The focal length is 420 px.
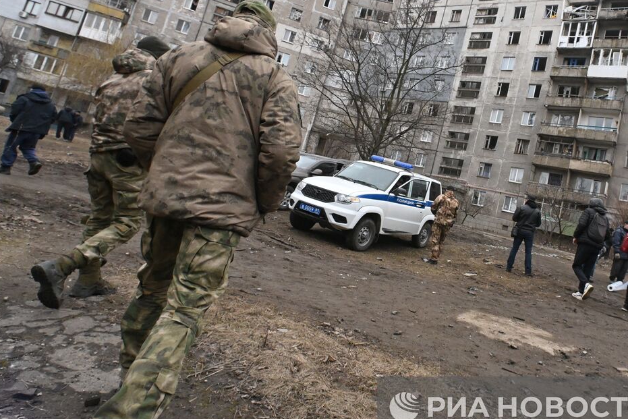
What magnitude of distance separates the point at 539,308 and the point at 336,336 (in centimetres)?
467

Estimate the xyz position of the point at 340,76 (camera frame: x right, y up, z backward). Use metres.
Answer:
(1.33, 6.11, -19.36)

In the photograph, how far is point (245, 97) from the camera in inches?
86.3

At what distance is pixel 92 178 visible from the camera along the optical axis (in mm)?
3906

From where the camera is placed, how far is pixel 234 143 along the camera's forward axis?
2.14m

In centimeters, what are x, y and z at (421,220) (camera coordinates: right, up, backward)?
(284, -28, -1064)

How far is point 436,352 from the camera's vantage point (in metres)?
3.76

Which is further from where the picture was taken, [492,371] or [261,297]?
[261,297]

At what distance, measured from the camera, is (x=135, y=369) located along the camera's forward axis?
1786 millimetres

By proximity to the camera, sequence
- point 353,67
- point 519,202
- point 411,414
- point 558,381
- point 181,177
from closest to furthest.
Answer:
1. point 181,177
2. point 411,414
3. point 558,381
4. point 353,67
5. point 519,202

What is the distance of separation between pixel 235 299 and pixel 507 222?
35.6 meters

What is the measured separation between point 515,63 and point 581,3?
7.44m

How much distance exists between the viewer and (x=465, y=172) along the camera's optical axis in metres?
38.9

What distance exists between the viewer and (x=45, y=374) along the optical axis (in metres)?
2.60

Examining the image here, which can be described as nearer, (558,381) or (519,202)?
(558,381)

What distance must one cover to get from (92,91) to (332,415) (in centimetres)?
4121

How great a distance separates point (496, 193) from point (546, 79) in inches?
460

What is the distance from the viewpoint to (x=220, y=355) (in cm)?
304

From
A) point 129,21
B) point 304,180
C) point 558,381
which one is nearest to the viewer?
point 558,381

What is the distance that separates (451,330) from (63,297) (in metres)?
3.64

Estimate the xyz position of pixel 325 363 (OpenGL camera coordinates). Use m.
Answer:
(0.10, -1.15, -3.14)

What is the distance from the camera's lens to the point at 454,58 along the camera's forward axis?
41794mm
